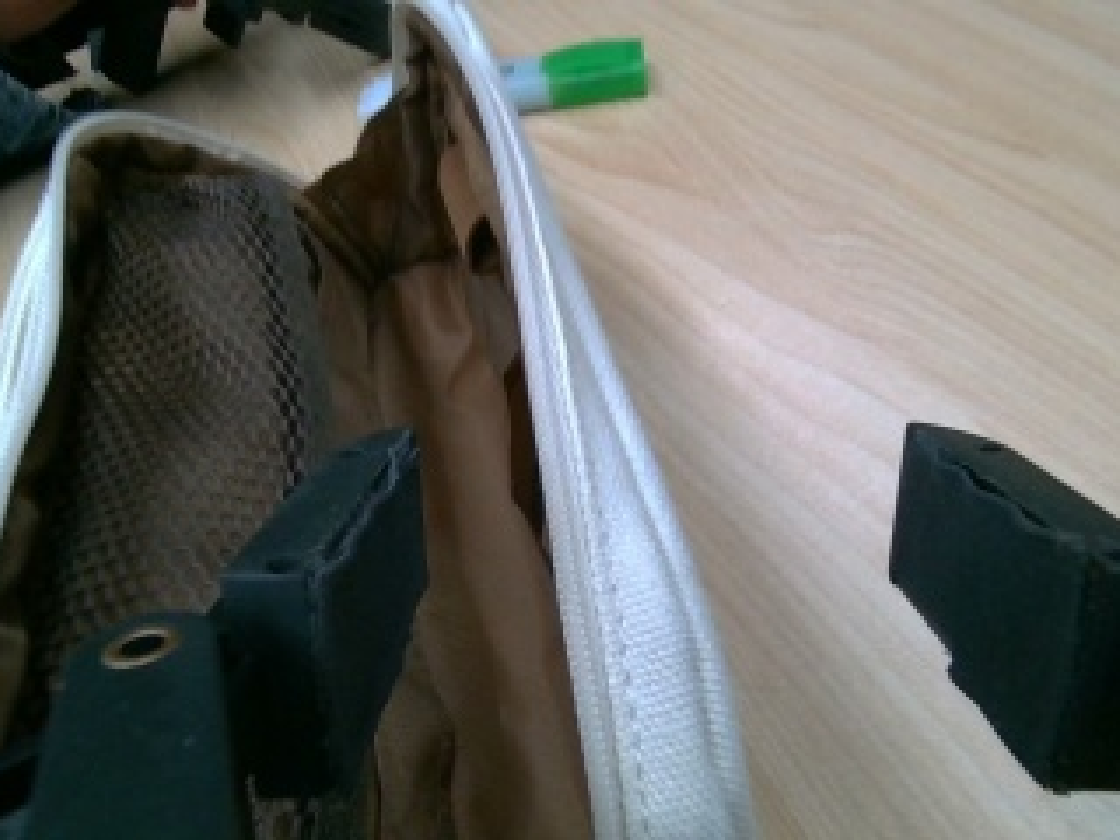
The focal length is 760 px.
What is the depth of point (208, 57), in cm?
38.8
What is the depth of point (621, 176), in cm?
28.3
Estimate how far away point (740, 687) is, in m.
0.176
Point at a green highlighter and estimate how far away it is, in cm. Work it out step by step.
Position in the image: (586, 75)
Opposite edges: (570, 45), (579, 104)
Apparent size = √((579 - 570)² + (104 - 45)²) = 60 px
Physical size ≈ 2.4 cm
Depth = focal length · physical size / apparent size = 760 · 2.4 / 60 = 30.4 cm
